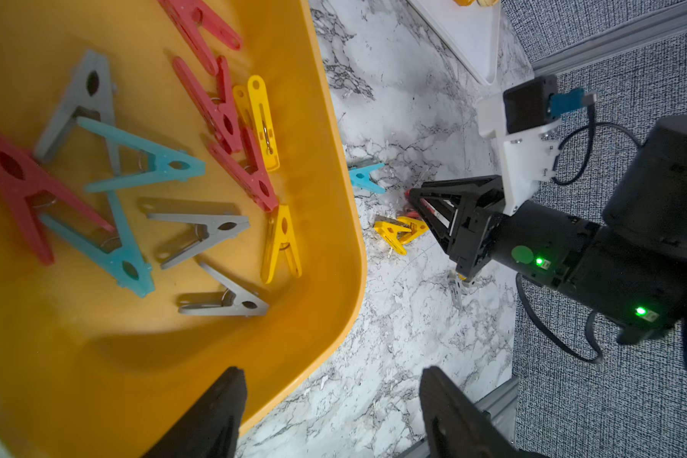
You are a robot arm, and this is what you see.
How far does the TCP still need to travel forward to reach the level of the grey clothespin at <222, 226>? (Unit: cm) 8.4
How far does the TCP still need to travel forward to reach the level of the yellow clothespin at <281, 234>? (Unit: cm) 10.3
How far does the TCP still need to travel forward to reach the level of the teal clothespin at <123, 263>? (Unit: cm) 4.7
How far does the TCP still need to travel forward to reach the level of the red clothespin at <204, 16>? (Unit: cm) 12.6
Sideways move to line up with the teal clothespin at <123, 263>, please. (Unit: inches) left 4.1
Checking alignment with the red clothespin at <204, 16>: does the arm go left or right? left
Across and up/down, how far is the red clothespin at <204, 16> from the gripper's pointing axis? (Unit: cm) left 7.2, up 12.6
